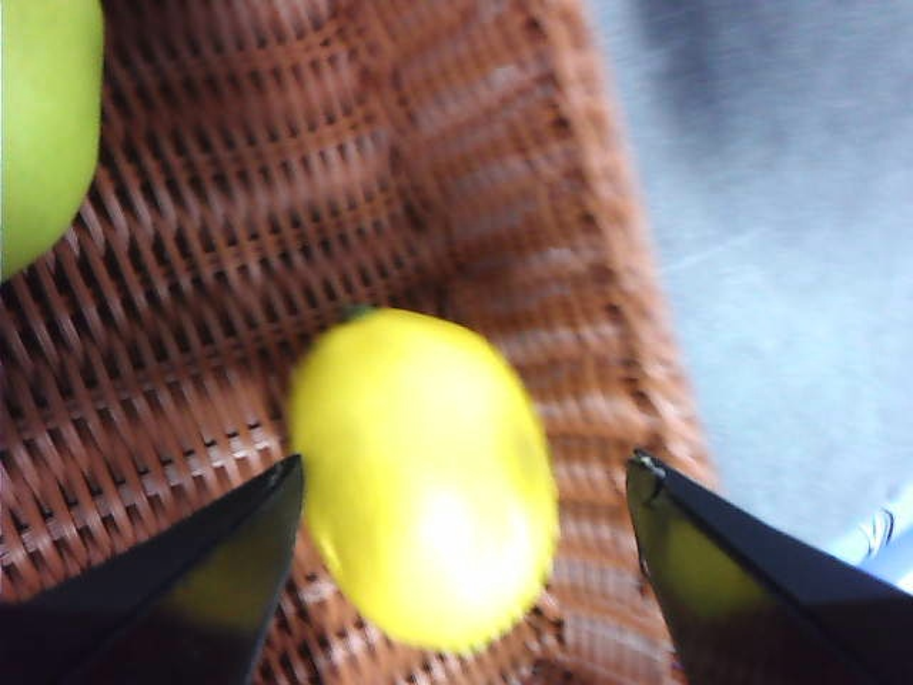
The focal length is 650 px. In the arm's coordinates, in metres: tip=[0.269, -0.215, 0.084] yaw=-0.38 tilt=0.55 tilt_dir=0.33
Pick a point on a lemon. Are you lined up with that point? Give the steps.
Lemon: pixel (427, 480)
Spot straight below the gripper: (458, 491)
Offset right in the picture ≈ -0.005 m
Offset up in the picture ≈ 0.002 m
Picture right, in the arm's axes = (cos(yaw), sin(yaw)) = (cos(-0.38), sin(-0.38)) = (0.929, -0.371)
Picture up, in the arm's axes = (-sin(yaw), cos(yaw)) = (0.371, 0.929)
Move = offset right × picture right + offset up × picture up = -0.005 × (0.929, -0.371) + 0.002 × (0.371, 0.929) = (-0.004, 0.004) m
Target = tip + move = (0.269, -0.215) + (-0.004, 0.004) = (0.265, -0.211) m
Length of the move = √((-0.004)² + 0.004²) = 0.006 m
Lined up (within 0.02 m)? 0.006 < 0.02, so yes
